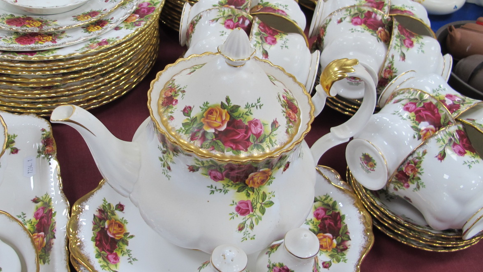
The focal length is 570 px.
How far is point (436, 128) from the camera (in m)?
0.466
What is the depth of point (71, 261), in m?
0.462
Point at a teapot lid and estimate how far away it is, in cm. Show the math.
Location: (230, 103)
Endpoints: (149, 94), (312, 115)
Apparent span = √((312 − 149)² + (115 − 94)²) = 164 px
Real span ≈ 11.5 cm
Distance = focal length × real span ÷ apparent span = 570 × 11.5 ÷ 164 = 40.0 cm
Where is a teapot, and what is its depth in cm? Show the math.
Location: (222, 147)
Endpoints: (103, 176), (374, 105)
Apparent span = √((374 − 103)² + (176 − 105)²) = 280 px
Real span ≈ 20.3 cm
Distance = focal length × real span ÷ apparent span = 570 × 20.3 ÷ 280 = 41.3 cm
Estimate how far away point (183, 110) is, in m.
0.407
